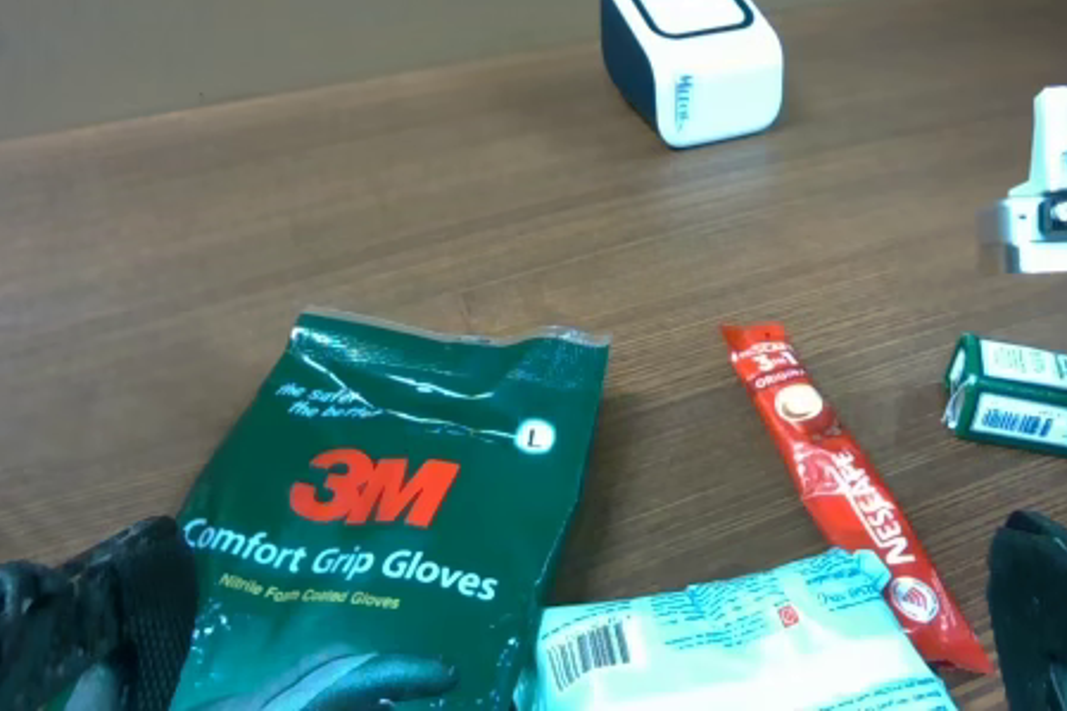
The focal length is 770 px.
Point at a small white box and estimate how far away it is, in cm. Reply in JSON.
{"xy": [692, 48], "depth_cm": 46.1}
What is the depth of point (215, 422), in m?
0.316
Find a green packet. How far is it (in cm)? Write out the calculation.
Pixel: (374, 517)
Edges: (184, 507), (564, 532)
Span in the image = sqrt((564 - 184)^2 + (532 - 507)^2) = 381 px
True span: about 13.2 cm
Depth = focal length * true span / span in the image = 770 * 13.2 / 381 = 26.7 cm
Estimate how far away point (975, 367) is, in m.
0.289
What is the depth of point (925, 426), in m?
0.307
